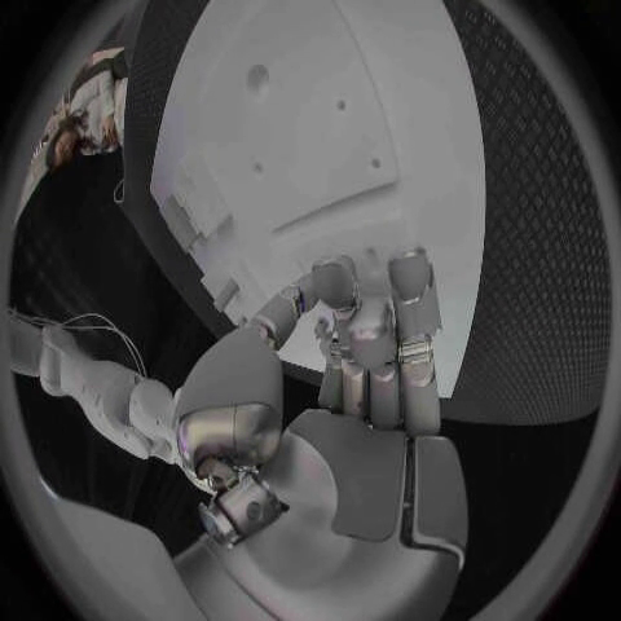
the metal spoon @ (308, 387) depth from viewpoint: No metal spoon visible
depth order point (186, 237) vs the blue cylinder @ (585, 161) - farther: No blue cylinder in this image
depth of the board @ (325, 130): 3 in
